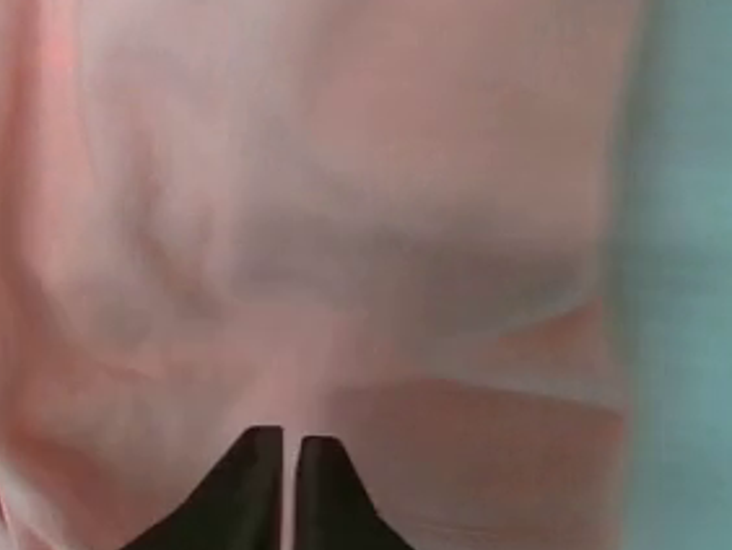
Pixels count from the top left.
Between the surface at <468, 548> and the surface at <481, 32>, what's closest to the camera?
the surface at <481, 32>
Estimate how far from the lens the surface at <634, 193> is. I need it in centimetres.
approximately 14.1 cm
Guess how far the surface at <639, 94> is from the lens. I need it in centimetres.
approximately 13.4 cm
